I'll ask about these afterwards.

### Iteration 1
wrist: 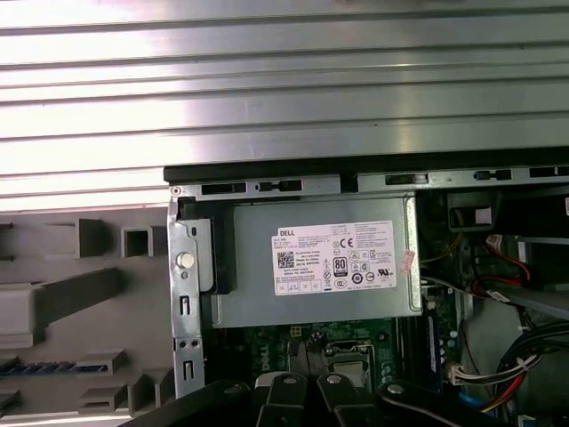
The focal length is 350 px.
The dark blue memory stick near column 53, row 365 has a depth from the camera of 0.356 metres.

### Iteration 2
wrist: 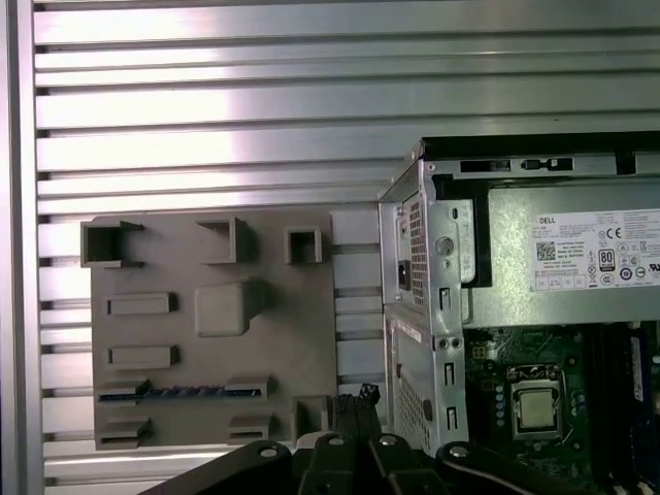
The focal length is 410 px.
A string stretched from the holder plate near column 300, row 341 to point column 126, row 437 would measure 0.169 metres.

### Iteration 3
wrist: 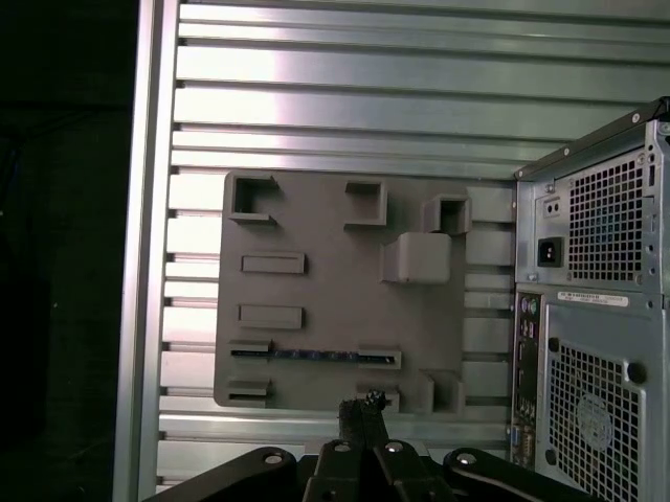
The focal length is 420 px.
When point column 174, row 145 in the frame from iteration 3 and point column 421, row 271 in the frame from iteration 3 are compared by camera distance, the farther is point column 174, row 145 in the frame from iteration 3.
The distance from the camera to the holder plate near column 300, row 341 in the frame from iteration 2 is 0.368 metres.

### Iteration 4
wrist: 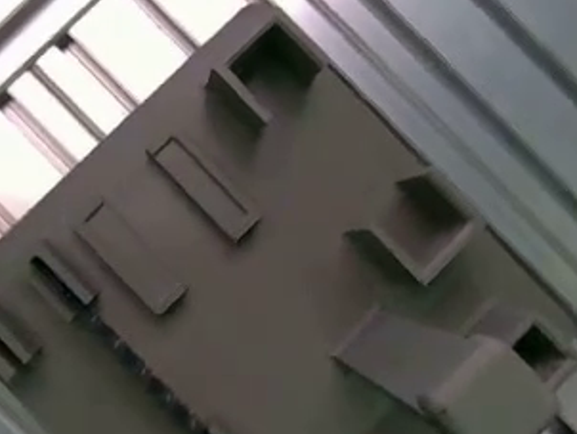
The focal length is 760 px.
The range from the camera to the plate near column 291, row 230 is 0.353 metres.
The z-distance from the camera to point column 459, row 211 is 0.331 metres.
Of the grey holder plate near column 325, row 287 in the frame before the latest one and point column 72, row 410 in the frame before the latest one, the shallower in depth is the grey holder plate near column 325, row 287 in the frame before the latest one.
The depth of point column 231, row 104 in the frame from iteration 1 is 0.382 metres.
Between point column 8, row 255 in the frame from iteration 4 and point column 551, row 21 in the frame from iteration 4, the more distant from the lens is point column 551, row 21 in the frame from iteration 4.
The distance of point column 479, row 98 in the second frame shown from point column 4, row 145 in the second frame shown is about 0.445 metres.
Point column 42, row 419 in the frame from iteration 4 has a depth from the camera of 0.332 metres.
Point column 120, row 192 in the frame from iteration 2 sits 0.376 metres from the camera.
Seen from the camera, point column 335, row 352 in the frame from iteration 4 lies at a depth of 0.354 metres.
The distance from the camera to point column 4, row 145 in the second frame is 0.374 metres.
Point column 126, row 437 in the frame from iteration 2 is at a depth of 0.346 metres.
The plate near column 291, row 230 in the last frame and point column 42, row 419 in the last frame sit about 0.142 metres from each other.
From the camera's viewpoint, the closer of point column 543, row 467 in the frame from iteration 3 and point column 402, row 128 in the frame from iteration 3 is point column 543, row 467 in the frame from iteration 3.
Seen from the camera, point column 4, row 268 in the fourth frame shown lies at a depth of 0.330 metres.
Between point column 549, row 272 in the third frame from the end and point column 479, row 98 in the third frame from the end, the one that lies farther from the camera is point column 479, row 98 in the third frame from the end.
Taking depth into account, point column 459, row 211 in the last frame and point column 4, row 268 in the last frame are 0.201 metres apart.
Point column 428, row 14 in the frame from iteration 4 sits 0.374 metres from the camera.
